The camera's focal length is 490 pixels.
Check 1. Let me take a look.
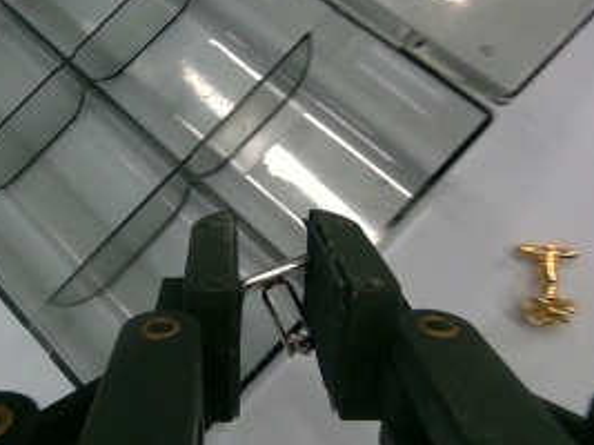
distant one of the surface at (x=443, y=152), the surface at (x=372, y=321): The surface at (x=443, y=152).
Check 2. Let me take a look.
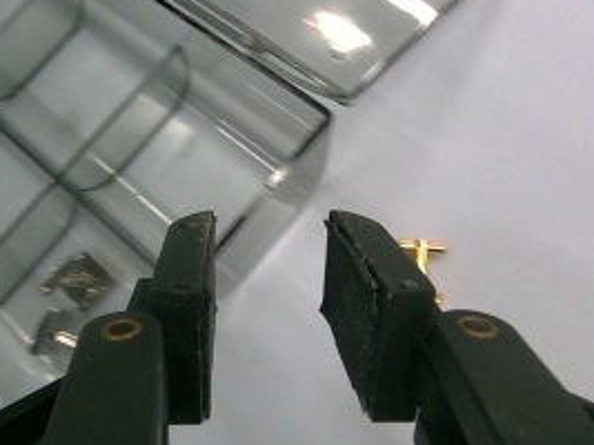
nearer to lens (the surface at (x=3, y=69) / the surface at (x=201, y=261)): The surface at (x=201, y=261).
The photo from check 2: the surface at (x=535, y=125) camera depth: 0.17 m.
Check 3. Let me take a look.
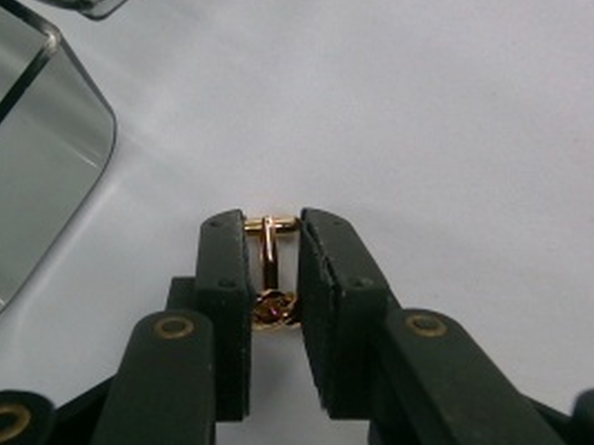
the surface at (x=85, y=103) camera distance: 0.11 m.
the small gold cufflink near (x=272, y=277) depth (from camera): 0.09 m.
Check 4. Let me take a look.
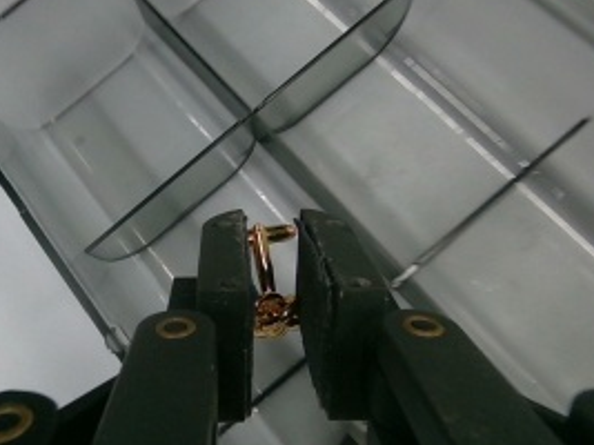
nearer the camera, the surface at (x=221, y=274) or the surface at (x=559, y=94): The surface at (x=221, y=274).
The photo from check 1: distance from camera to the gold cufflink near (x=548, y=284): 0.16 m.
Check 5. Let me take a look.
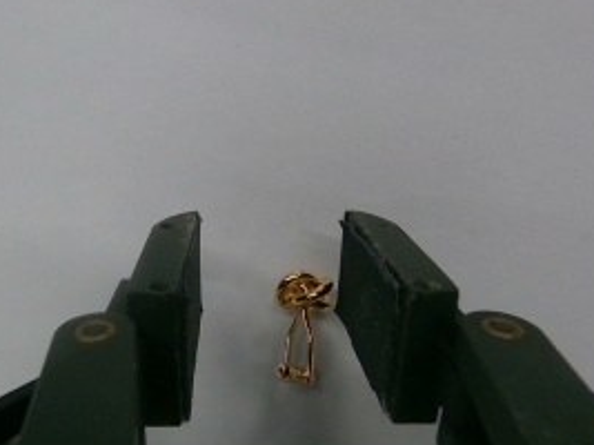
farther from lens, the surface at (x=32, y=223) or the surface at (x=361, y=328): The surface at (x=32, y=223).
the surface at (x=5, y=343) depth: 0.12 m.
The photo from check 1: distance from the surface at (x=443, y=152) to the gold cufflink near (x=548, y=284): 0.05 m.
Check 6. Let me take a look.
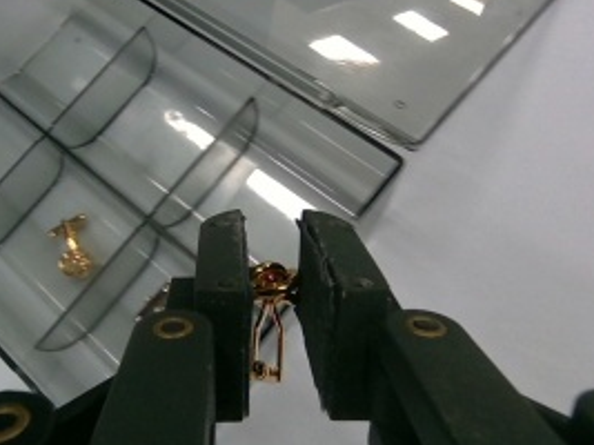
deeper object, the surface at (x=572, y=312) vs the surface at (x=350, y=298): The surface at (x=572, y=312).
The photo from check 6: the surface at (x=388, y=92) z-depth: 0.20 m.
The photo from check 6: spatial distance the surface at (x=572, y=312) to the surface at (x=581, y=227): 0.03 m.
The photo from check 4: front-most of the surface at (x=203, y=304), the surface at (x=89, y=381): The surface at (x=203, y=304).
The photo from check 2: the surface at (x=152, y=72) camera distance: 0.18 m.
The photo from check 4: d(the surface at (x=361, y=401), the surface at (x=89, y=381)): 0.10 m.
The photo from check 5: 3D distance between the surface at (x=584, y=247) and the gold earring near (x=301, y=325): 0.07 m.
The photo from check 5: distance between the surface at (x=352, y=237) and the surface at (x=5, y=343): 0.10 m.
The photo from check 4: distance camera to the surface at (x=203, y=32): 0.17 m.
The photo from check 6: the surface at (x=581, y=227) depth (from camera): 0.18 m.
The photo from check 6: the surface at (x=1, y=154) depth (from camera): 0.21 m.
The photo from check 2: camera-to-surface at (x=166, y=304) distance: 0.07 m.
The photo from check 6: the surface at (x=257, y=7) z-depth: 0.22 m.
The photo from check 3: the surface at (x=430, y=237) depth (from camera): 0.11 m.
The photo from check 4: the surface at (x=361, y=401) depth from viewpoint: 0.08 m.
